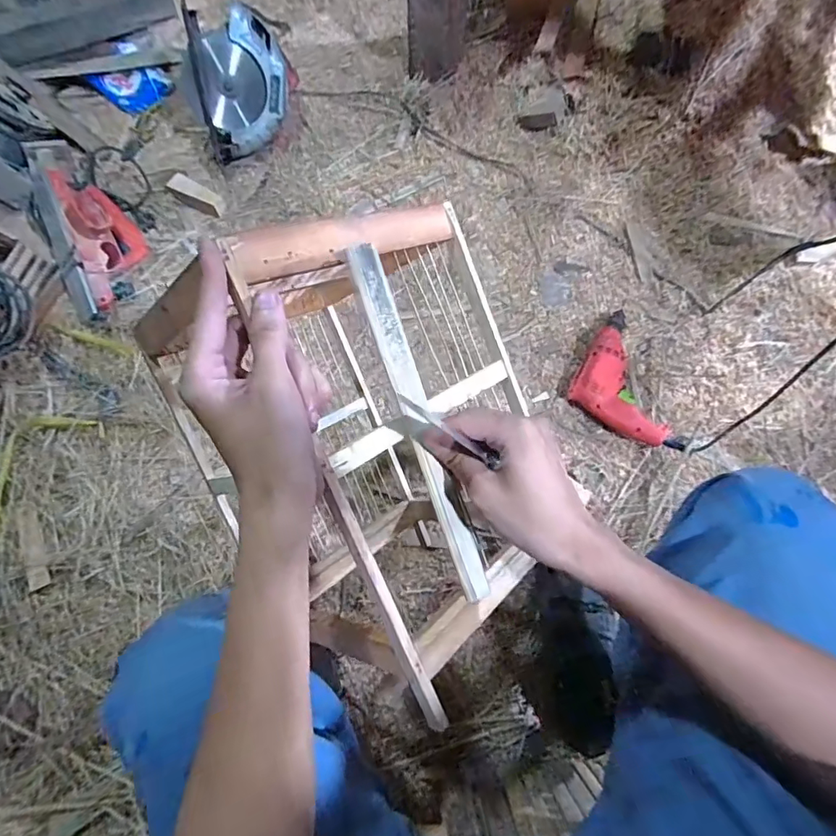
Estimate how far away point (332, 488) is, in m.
0.307
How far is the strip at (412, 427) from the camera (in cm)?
34.8
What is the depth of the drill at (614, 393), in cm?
91.2
